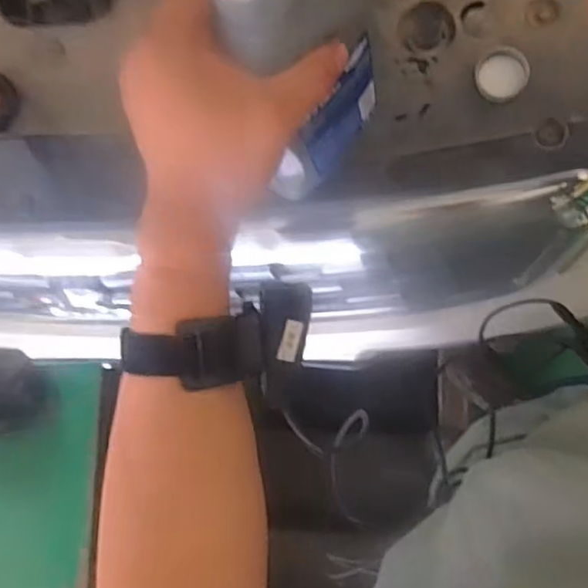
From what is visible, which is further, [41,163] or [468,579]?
[41,163]

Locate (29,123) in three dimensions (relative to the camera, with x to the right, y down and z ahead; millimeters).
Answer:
(-220, -147, 570)

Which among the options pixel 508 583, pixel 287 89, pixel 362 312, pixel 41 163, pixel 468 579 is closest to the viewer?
pixel 287 89

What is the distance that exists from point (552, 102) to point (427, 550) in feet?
1.18

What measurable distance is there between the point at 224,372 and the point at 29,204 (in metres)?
0.30

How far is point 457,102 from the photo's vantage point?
47.4cm

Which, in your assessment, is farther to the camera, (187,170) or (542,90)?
(542,90)

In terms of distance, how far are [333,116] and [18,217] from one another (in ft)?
0.96

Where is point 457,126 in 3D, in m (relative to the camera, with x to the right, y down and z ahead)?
(0.133, -0.134, 0.473)

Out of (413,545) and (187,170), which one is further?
(413,545)

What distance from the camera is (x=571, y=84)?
17.92 inches

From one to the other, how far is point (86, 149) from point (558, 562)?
1.548ft

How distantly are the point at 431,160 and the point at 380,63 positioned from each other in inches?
3.44

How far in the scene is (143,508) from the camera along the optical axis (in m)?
0.32

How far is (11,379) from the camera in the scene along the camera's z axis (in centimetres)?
158.1

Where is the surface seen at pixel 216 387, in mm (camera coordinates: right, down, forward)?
(-38, 49, 334)

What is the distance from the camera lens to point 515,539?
37.1 centimetres

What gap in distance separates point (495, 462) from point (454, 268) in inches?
8.66

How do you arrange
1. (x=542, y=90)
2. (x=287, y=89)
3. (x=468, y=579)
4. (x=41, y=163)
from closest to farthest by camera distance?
(x=287, y=89), (x=468, y=579), (x=542, y=90), (x=41, y=163)

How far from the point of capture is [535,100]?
1.515ft

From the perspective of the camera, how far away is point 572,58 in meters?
0.46

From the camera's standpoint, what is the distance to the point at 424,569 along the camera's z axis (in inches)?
16.92

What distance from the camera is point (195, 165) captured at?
308mm
